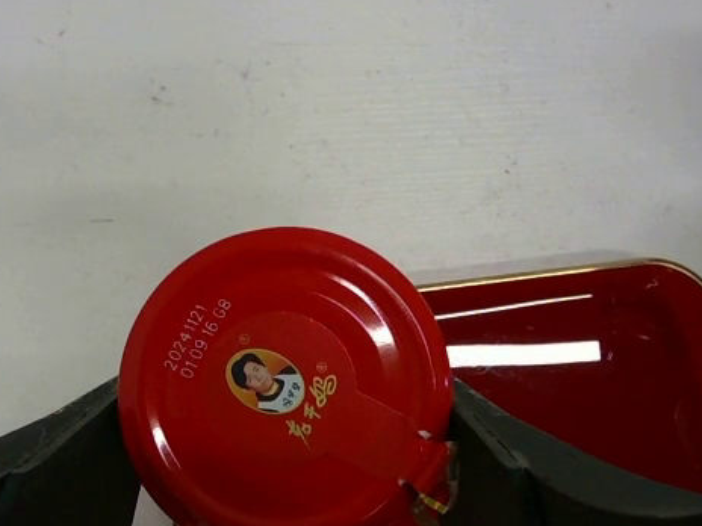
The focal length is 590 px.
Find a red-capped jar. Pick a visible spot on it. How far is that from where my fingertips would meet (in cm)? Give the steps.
Where the fingertips would meet: at (286, 384), depth ≈ 14.9 cm
Red-capped jar: at (283, 381), depth ≈ 11.5 cm
Forward = object depth - fingertip depth = 11.5 - 14.9 = -3.4 cm
Right of the fingertips ≈ 0.1 cm
Down from the fingertips ≈ -0.4 cm
Straight-line distance = sqrt(forward^2 + right^2 + down^2) = sqrt((-3.4)^2 + 0.1^2 + (-0.4)^2) = 3.4 cm
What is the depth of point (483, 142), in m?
0.285
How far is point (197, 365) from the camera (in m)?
0.115
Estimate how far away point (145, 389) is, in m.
0.114
